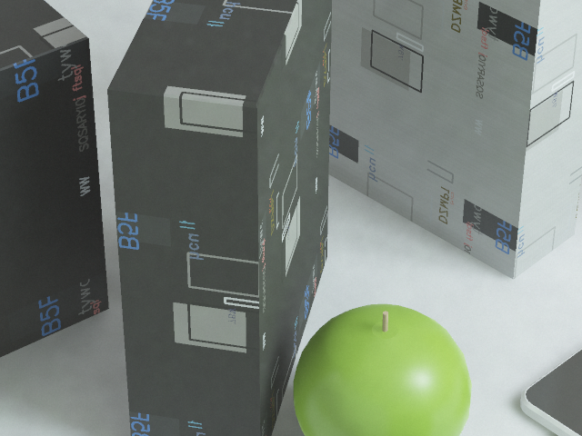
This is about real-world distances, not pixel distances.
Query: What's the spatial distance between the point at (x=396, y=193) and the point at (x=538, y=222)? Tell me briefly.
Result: 8.6 cm or so.
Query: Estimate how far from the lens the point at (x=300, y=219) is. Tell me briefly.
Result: That's 91.8 cm.
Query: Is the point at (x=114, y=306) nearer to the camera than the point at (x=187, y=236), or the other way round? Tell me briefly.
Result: The point at (x=187, y=236) is closer to the camera.
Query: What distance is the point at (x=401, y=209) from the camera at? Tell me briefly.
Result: 104.9 cm, roughly.
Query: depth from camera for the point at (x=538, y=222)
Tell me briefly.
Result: I'd estimate 100.3 cm.
